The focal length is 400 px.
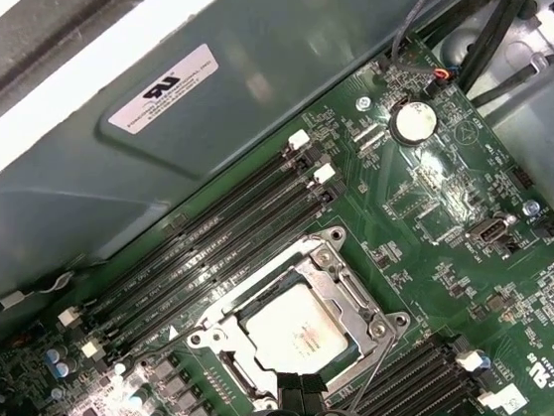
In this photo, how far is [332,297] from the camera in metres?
0.198

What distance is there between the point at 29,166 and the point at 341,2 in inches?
4.03

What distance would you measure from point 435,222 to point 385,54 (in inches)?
3.57

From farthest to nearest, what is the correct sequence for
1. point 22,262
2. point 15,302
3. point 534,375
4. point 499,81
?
point 499,81 → point 534,375 → point 15,302 → point 22,262

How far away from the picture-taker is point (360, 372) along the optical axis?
0.667ft

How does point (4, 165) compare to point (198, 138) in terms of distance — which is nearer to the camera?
point (4, 165)

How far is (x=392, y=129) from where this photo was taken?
20.6cm

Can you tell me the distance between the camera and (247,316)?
0.203 meters

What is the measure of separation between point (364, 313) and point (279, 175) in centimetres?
8.4

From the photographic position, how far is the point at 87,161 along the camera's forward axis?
10.5cm

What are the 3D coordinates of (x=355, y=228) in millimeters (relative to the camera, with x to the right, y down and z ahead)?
(41, 11, 206)

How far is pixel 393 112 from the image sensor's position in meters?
0.206

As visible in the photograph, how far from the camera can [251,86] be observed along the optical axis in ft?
0.453

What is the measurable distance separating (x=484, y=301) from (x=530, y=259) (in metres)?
0.032

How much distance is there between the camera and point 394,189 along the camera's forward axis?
206 millimetres

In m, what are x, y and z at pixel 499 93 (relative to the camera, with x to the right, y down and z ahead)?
(0.122, -0.063, 0.219)
